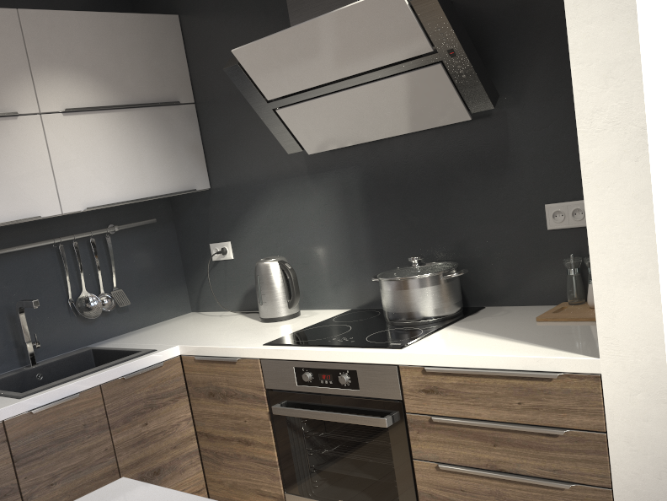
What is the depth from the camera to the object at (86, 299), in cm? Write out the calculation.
Opposite edges: (75, 237), (93, 318)
Real size across the line of sight ≈ 38.0 cm
Size in pixels = √((93 - 75)² + (318 - 237)²) = 83 px
Focal length ≈ 750 px
Depth = focal length × real size / size in pixels = 750 × 38.0 / 83 = 343.4 cm
